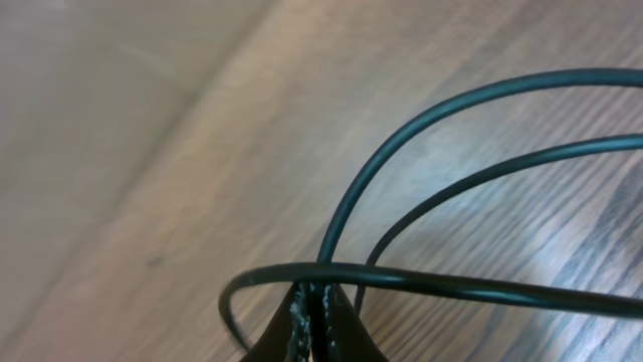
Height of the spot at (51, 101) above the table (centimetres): 8
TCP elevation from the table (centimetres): 9
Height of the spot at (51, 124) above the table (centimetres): 7
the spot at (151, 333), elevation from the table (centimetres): 0
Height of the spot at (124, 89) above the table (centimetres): 5
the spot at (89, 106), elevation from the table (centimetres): 6
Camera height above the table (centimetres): 19
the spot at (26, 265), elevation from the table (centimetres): 3
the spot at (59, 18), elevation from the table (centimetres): 10
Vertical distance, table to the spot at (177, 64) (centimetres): 3
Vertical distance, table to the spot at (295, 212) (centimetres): 0
